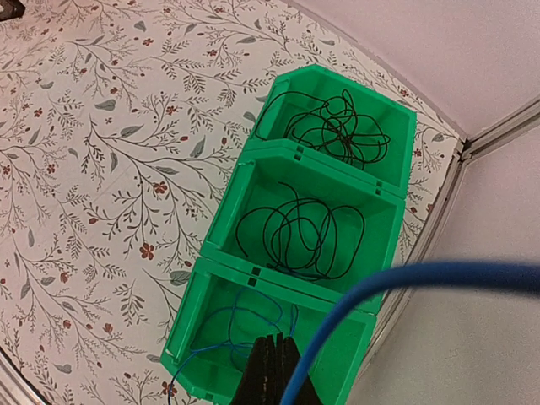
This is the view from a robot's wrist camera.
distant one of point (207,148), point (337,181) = Point (207,148).
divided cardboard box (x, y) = Not in view.
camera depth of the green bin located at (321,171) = 10.6 inches.
